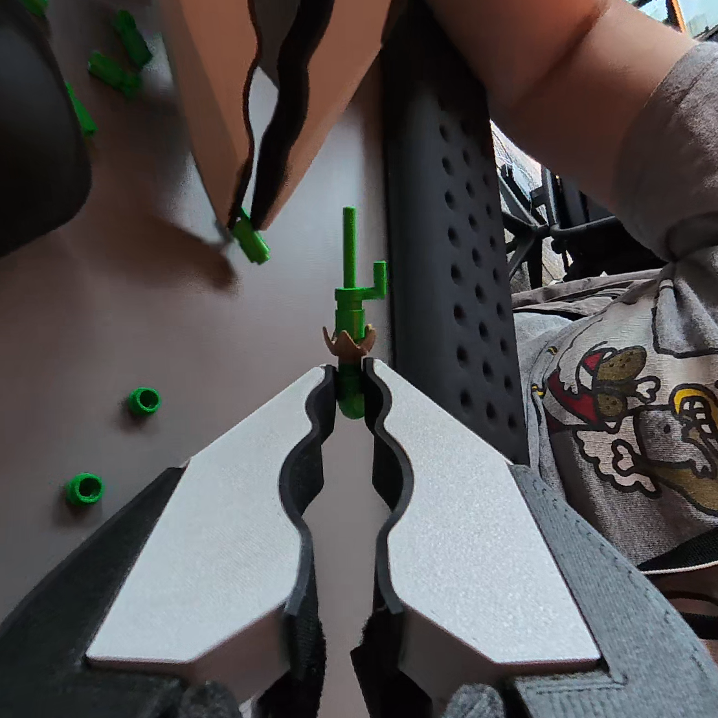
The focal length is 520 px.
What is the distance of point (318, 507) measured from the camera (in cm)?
17.6

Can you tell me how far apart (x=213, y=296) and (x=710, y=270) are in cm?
28.1

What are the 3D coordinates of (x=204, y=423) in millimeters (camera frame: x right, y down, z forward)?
(-45, 20, 152)

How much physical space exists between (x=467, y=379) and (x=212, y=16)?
0.16 m

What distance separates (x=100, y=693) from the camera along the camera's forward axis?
0.06m

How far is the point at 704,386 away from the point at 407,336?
0.17 metres

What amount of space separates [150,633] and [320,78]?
0.15 metres

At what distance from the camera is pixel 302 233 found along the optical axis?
0.21 meters

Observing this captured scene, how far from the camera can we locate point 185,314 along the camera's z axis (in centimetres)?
15.9

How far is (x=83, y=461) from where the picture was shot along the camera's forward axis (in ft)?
0.41

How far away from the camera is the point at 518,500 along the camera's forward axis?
0.09 m

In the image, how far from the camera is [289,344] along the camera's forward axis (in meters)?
0.19

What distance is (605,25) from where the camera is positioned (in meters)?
0.34

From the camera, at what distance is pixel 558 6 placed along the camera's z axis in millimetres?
321

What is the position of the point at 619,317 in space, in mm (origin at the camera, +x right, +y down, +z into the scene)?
(166, -24, 340)

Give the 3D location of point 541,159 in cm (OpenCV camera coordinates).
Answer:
(12.9, -13.8, 38.9)
